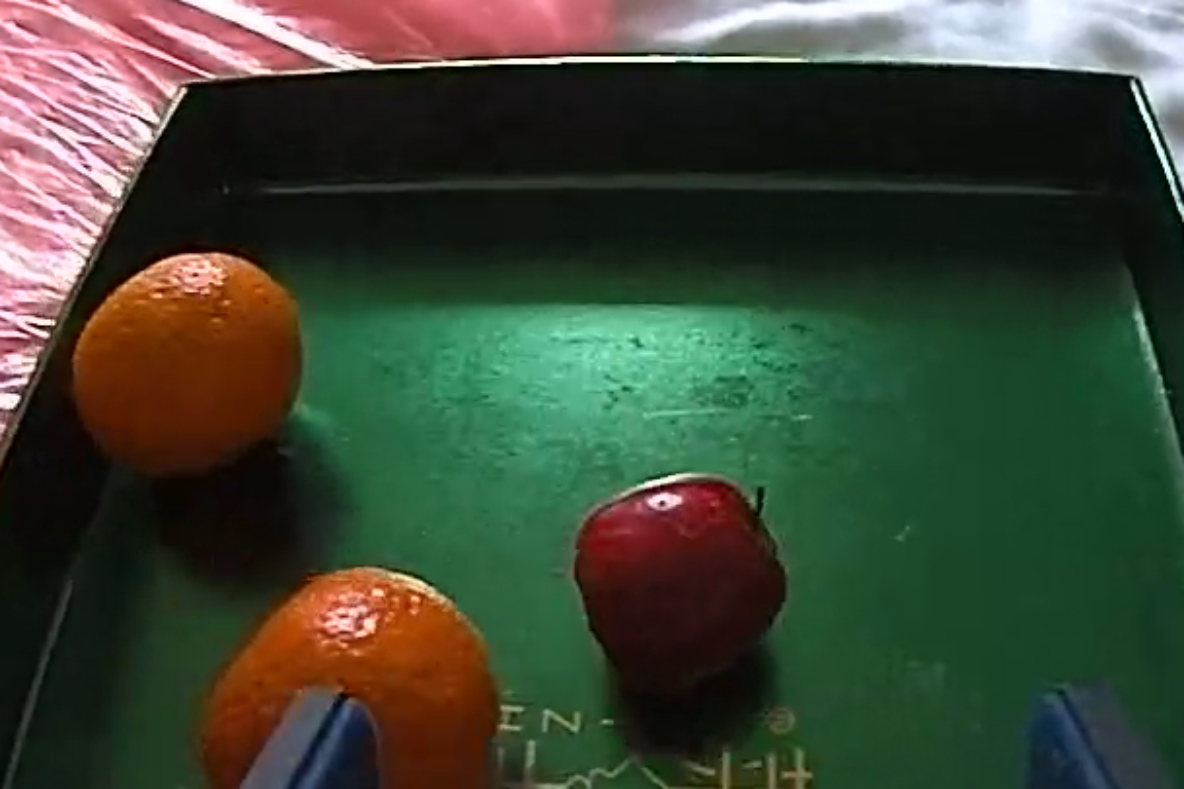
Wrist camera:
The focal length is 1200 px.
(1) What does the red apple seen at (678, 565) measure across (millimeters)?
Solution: 31
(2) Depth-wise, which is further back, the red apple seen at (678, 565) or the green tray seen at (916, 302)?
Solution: green tray
